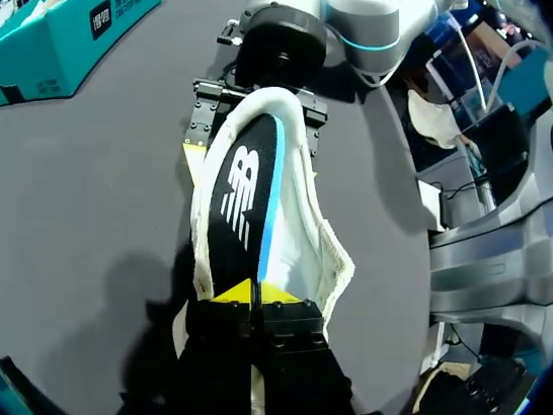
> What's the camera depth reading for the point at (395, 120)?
0.405 m
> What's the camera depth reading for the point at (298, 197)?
0.141 m
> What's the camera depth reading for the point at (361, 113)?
0.352 m
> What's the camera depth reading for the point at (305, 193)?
0.140 m
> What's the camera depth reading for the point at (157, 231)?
0.177 m
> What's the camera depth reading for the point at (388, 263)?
0.271 m
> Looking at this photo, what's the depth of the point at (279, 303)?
0.090 m
